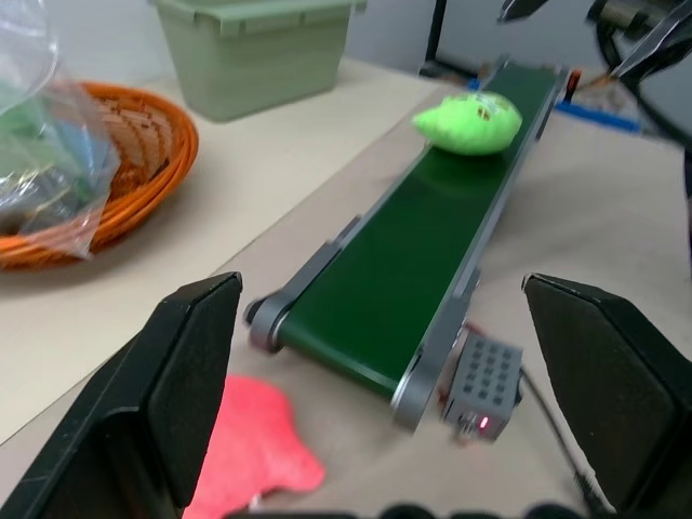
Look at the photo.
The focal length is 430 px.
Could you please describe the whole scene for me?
A small green conveyor belt with grey sides stands on a pale work surface, carrying a bright green soft object, with a pink soft item lying nearby. To the left are an orange woven basket holding a clear plastic bag and a pale green lidded bin. Two dark gripper fingers frame the view at the bottom.
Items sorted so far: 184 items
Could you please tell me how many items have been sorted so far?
184 items
How far is the conveyor belt @ <411, 271> away from the spot at pixel <190, 429> (cm)? Just the number.
23.1
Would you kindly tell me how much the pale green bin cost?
I'm sorry, but the photo can't show what the bin cost.
Which object, the toy @ <470, 120> or the conveyor belt @ <411, 271>, has more distance to the camera?
toy
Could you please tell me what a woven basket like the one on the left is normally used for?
It is normally used for holding or carrying items.
Quick one: the spot at pixel <239, 15> or the spot at pixel <311, 468>, which is farther out from the camera?
spot at pixel <239, 15>
what is distance of the spot at pixel <381, 313> to the camera
In cm, please. Just the number.
26.4
